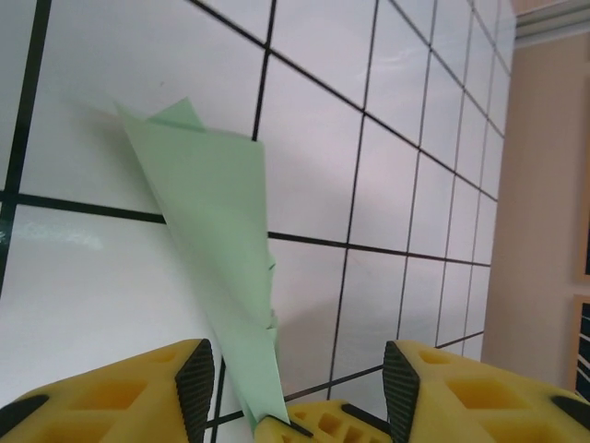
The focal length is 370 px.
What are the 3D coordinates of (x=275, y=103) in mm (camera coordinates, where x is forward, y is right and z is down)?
(206, -10, -68)

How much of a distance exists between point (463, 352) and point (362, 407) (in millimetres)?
253

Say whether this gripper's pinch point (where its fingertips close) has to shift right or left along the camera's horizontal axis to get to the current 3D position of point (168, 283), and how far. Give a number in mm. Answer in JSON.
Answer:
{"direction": "left", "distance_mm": 58}

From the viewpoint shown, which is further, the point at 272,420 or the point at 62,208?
the point at 272,420

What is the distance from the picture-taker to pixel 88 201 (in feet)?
0.452

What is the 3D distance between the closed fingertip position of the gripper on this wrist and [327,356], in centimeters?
17.6

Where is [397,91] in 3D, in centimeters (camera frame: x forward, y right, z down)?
(30.9, 8.9, -11.2)

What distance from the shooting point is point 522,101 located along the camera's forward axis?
60.4cm

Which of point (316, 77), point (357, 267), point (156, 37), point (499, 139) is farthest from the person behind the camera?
point (499, 139)

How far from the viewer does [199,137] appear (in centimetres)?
17.1

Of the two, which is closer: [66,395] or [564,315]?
[66,395]

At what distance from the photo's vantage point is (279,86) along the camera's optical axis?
207 mm

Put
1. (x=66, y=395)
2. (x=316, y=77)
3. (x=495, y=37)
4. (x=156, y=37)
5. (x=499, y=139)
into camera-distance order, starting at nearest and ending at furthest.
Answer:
(x=66, y=395) < (x=156, y=37) < (x=316, y=77) < (x=495, y=37) < (x=499, y=139)

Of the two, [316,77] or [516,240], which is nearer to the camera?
[316,77]

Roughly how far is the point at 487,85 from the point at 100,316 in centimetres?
53.5

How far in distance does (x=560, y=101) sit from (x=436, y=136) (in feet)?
1.178

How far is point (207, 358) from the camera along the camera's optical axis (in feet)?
0.294

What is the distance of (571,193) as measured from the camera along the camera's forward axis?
54.8 centimetres

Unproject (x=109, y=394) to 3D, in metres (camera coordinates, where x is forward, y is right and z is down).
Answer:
(0.071, -0.036, 0.033)

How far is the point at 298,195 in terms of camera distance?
8.84 inches

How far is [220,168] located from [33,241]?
0.085 m

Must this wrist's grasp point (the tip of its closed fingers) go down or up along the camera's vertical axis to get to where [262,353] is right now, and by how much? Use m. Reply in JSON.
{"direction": "down", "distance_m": 0.036}

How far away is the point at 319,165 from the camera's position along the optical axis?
0.238m

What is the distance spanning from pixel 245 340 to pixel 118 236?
0.282 feet

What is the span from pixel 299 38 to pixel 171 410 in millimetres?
210

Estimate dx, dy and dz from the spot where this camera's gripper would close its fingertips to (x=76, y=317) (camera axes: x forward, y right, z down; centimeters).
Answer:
(4.3, -8.4, 0.2)

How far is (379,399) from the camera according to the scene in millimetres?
317
